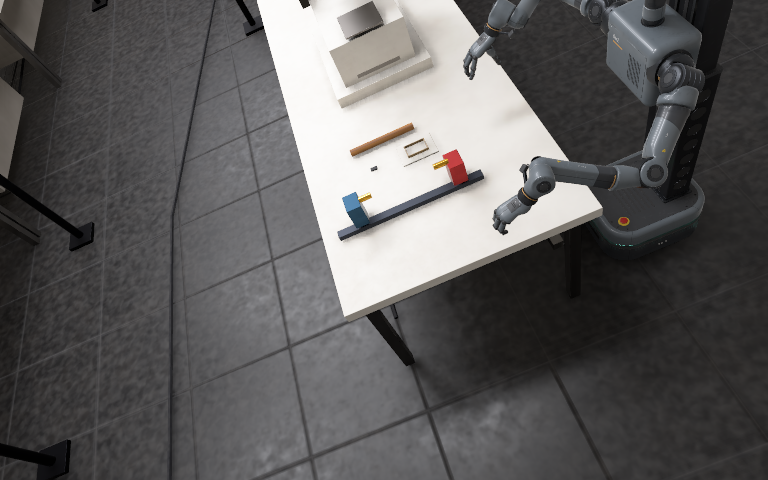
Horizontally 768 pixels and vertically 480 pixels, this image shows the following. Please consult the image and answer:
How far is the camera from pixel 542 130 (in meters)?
2.123

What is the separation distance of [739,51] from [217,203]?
10.879 feet

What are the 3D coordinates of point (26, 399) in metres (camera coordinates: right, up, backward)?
(-2.169, -0.968, -3.223)

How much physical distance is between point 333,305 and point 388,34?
142.4 cm

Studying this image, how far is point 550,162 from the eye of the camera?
1.625 meters

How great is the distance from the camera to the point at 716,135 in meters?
2.774

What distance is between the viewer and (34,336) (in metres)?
3.484

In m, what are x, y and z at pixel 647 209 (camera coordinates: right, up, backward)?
(1.190, 0.138, -2.399)

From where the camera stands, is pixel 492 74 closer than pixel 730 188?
Yes

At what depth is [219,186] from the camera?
3.716 metres

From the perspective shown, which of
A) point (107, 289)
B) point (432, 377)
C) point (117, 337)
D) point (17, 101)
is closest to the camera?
point (432, 377)

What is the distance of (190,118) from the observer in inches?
165.40

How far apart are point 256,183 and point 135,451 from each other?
1766mm

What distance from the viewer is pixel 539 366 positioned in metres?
2.424

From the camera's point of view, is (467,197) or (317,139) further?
(317,139)

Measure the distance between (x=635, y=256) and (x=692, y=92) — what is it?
1.084 meters

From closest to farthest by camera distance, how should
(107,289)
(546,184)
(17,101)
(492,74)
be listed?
(546,184) < (492,74) < (107,289) < (17,101)

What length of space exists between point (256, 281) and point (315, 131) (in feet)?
3.588

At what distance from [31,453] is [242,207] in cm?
177.8

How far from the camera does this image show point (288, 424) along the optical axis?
263.8 centimetres

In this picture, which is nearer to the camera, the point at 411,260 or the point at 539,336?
the point at 411,260

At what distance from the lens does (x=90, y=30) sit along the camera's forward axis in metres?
5.613

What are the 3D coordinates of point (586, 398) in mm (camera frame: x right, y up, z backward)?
(875, -685, -2295)
